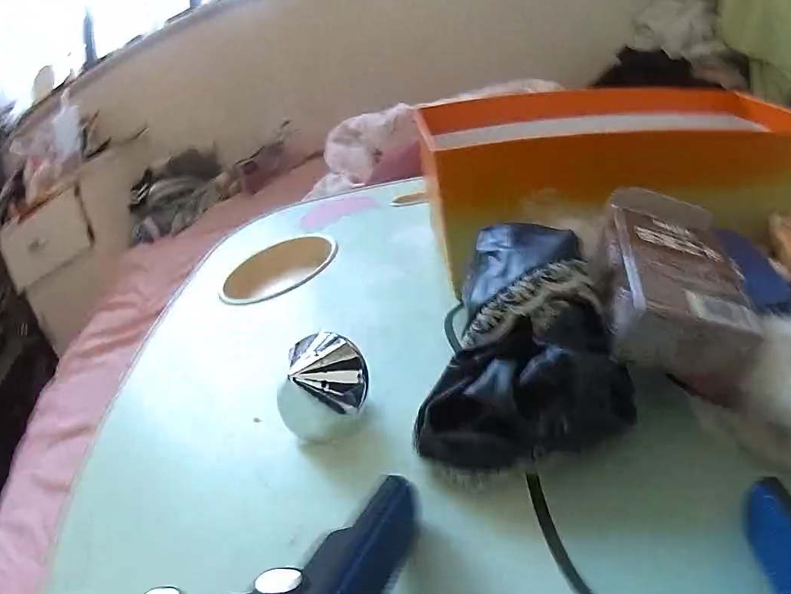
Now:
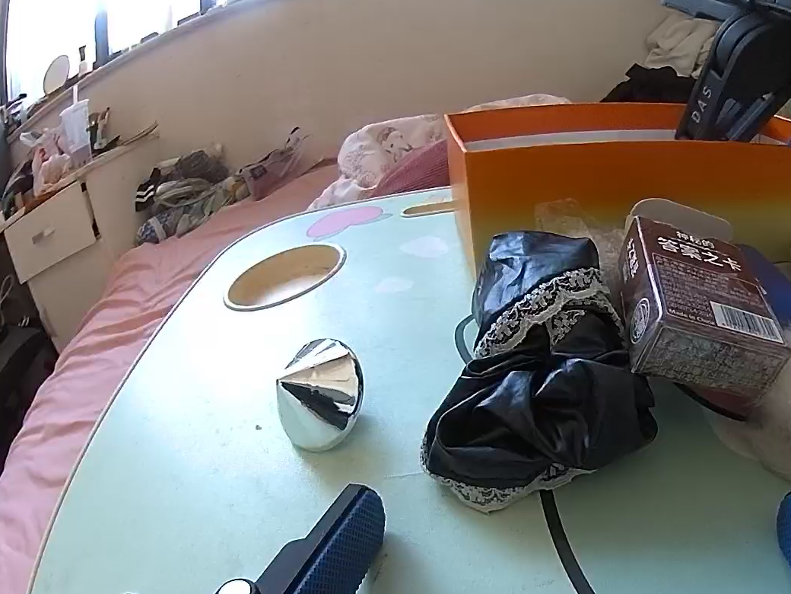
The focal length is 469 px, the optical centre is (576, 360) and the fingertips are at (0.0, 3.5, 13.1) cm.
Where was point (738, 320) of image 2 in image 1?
[714, 309]
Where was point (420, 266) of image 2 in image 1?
[412, 255]
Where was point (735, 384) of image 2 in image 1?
[713, 371]
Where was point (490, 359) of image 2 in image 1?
[477, 349]
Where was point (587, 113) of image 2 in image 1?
[570, 102]
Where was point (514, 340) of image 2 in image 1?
[499, 331]
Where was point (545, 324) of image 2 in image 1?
[529, 314]
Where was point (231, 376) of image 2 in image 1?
[230, 371]
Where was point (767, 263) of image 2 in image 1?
[745, 245]
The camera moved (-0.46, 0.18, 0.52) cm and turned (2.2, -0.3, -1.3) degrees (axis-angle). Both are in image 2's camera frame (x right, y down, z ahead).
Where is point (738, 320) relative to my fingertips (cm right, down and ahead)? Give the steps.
In image 1: (714, 309)
Lens distortion: too large to triangulate
Depth: about 11.3 cm
Right of the camera: about 4.1 cm
Down from the camera: about -1.0 cm
Offset = (right, down, depth) - fingertips = (4.1, -1.0, 11.3) - (0.0, 3.5, 13.1) = (4.1, -4.5, -1.8) cm
Would closing now pinch that exact spot? no
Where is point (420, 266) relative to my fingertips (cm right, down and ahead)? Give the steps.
In image 1: (412, 255)
Lens distortion: small
With the camera's turn undone = (412, 255) rotated by (-2.2, 0.3, 1.3) degrees = (418, 270)
Parallax in y = 270 - 266 = 4 px, too small to triangulate
Depth: about 22.3 cm
Right of the camera: about -7.8 cm
Down from the camera: about -4.7 cm
Offset = (right, down, depth) - fingertips = (-7.8, -4.7, 22.3) - (0.0, 3.5, 13.1) = (-7.8, -8.2, 9.2) cm
Would closing now pinch that exact spot? no
